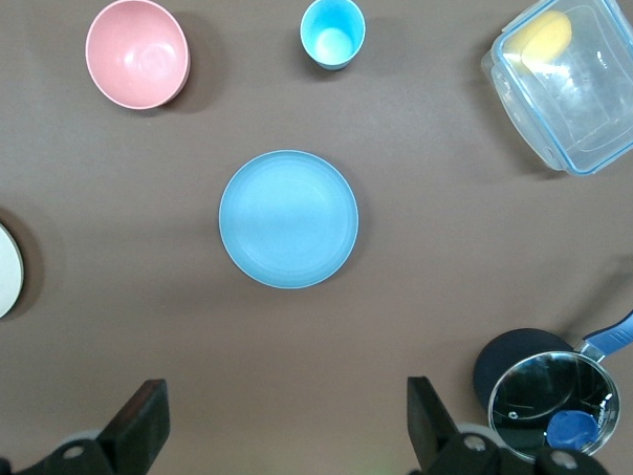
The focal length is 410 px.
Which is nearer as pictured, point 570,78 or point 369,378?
point 570,78

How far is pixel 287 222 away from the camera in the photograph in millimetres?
598

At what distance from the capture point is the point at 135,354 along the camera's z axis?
25.84 inches

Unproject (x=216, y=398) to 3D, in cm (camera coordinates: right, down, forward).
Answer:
(-16.4, 26.4, 66.3)

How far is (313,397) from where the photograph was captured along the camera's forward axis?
2.142 feet

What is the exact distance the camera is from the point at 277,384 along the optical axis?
65.2 cm

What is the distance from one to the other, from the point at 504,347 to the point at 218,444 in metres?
0.485

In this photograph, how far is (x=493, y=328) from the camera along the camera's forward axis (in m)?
0.613

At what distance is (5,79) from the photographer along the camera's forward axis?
0.585 meters

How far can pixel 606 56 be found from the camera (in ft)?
1.586

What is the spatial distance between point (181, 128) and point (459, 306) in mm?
487

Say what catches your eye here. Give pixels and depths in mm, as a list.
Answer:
- light blue plate (288, 220): 597 mm

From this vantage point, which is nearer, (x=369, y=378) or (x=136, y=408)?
(x=136, y=408)

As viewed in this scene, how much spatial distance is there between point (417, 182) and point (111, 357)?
0.558m

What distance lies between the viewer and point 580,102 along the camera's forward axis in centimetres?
49.0

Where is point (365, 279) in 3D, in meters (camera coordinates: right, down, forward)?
(0.073, 0.063, 0.611)

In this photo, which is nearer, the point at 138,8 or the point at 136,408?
the point at 136,408
